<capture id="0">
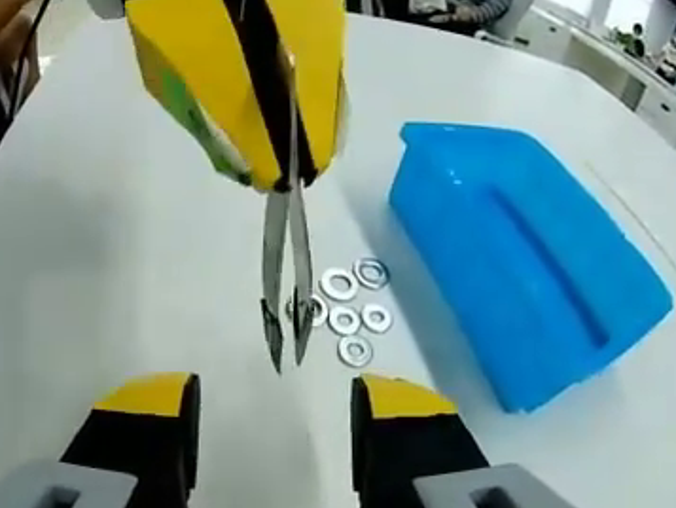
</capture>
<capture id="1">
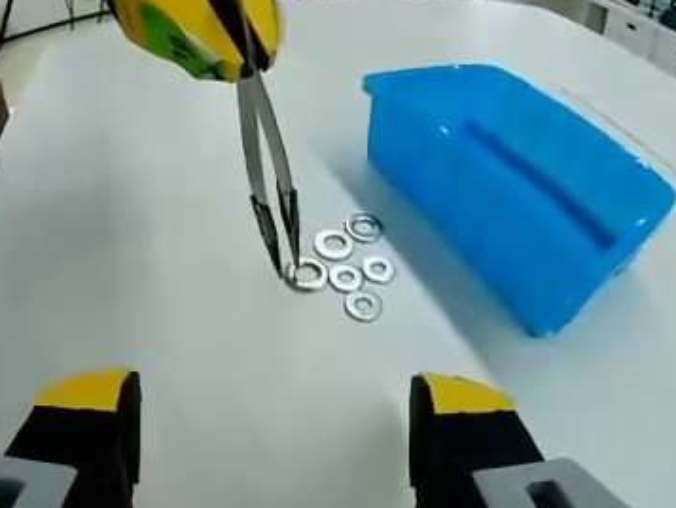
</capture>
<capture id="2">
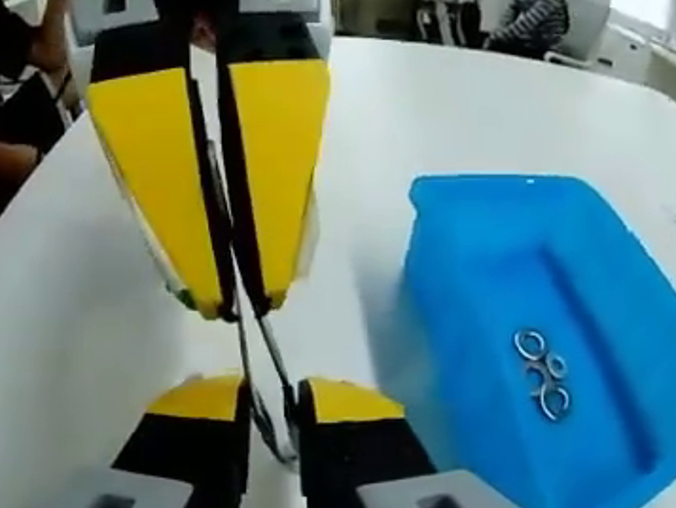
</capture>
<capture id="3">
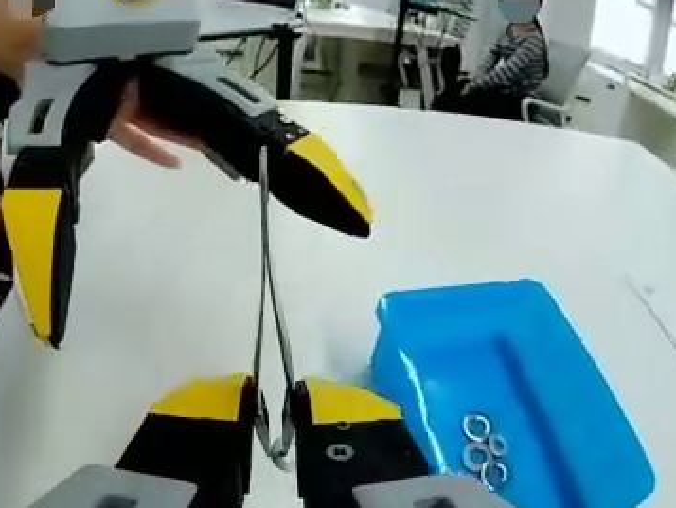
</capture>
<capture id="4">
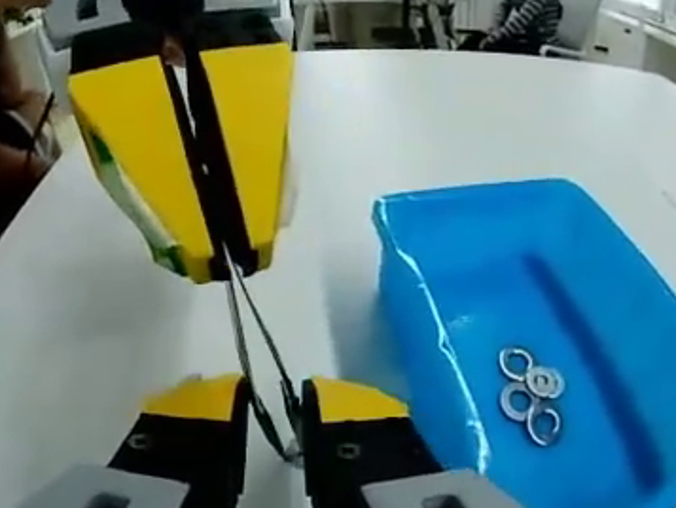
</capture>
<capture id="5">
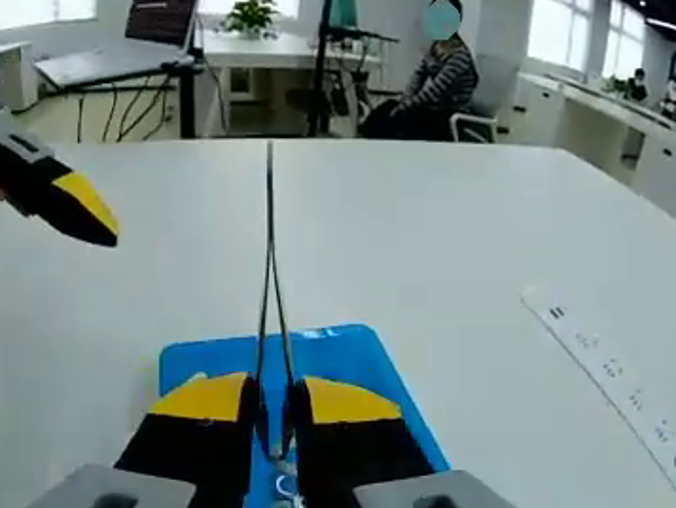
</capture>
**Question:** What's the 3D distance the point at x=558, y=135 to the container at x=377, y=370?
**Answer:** 2970 millimetres

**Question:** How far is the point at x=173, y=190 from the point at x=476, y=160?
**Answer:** 541 millimetres

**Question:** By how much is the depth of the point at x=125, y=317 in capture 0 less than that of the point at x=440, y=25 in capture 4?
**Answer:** 1756 millimetres

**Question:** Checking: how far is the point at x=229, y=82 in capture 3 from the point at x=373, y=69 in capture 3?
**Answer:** 2657 millimetres

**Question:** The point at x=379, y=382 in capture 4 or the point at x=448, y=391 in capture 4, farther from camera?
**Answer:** the point at x=379, y=382 in capture 4

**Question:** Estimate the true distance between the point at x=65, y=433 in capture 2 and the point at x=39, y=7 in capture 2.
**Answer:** 3337 millimetres

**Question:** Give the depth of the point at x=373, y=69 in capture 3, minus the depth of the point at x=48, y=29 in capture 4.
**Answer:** 2460 millimetres

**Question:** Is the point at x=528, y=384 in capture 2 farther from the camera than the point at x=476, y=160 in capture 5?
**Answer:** no

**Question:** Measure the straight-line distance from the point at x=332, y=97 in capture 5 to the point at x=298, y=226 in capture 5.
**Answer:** 1996 millimetres

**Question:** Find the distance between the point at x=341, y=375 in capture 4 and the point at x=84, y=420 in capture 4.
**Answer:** 116 millimetres

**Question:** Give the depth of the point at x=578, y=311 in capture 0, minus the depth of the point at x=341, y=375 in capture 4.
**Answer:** 53 millimetres

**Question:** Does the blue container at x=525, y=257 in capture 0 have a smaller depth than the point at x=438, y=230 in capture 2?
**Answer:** no

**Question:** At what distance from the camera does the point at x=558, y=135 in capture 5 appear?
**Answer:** 2549 millimetres

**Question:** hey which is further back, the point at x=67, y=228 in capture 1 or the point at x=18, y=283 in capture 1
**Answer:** the point at x=67, y=228 in capture 1

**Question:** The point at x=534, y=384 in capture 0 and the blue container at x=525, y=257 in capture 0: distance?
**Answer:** 116 millimetres

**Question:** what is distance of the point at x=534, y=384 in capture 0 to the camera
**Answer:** 152 millimetres

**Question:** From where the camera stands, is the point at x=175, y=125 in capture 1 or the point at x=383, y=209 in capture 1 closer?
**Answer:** the point at x=383, y=209 in capture 1

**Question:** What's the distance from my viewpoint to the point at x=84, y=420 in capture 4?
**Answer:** 140 millimetres

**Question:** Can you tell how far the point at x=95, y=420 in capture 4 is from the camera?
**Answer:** 141 millimetres

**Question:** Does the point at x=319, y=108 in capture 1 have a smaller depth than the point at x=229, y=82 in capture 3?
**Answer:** no

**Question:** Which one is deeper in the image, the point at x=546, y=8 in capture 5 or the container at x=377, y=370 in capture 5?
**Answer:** the point at x=546, y=8 in capture 5

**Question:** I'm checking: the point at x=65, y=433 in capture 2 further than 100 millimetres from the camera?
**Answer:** yes

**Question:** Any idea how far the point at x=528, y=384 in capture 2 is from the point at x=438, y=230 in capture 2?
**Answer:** 86 millimetres

